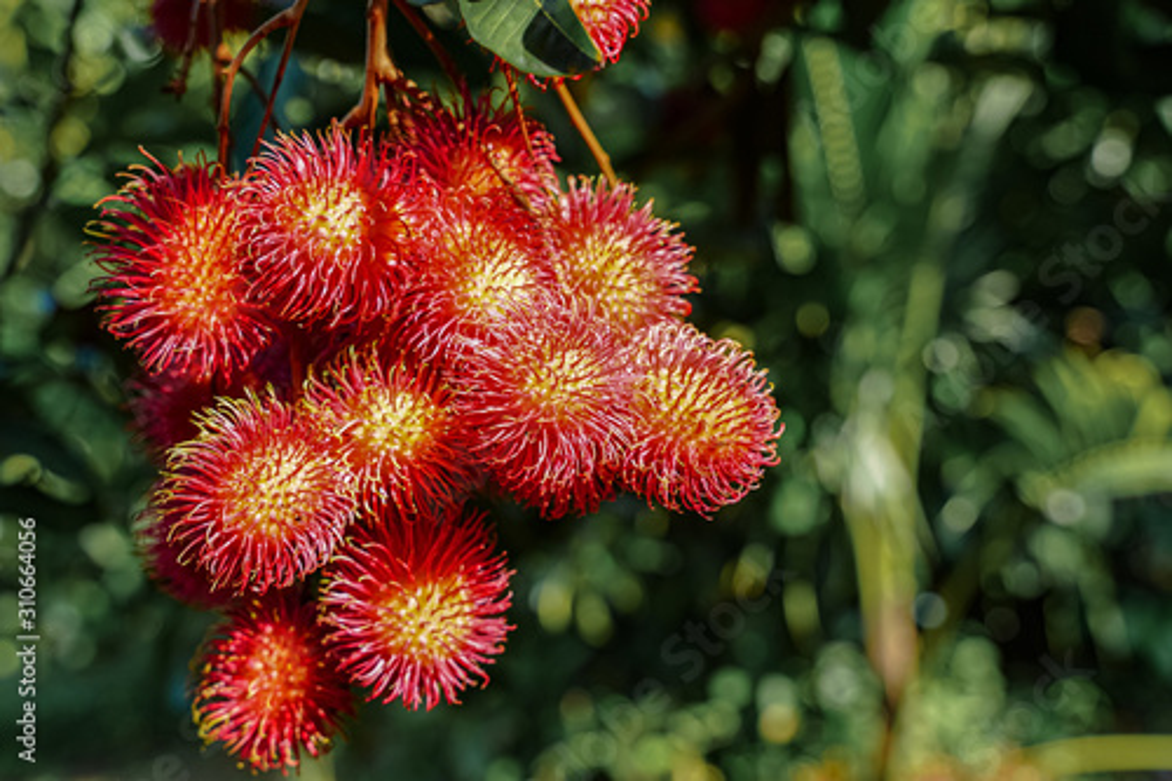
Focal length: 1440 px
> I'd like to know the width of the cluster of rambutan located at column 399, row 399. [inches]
About 6.8 inches.
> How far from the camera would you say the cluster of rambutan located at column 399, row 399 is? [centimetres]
About 39.5 centimetres.
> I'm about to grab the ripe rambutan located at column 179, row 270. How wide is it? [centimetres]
About 4.2 centimetres.
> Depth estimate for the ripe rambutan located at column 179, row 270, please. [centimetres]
About 39.2 centimetres.
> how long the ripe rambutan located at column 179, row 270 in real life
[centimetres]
About 6.2 centimetres.
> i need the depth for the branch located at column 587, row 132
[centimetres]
About 40.0 centimetres.
